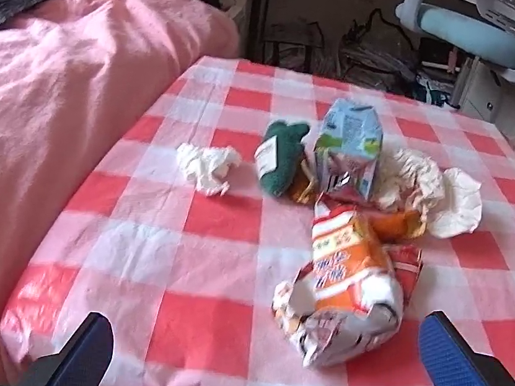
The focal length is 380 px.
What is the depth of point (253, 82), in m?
0.50
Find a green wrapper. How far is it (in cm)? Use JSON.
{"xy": [279, 166], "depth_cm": 31.0}
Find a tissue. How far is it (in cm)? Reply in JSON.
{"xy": [207, 166], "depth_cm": 31.4}
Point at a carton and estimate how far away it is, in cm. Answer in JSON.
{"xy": [350, 157], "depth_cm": 30.1}
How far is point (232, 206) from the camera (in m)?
0.30
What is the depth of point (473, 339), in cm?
22.8
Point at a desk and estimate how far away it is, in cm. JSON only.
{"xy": [203, 321], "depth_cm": 21.5}
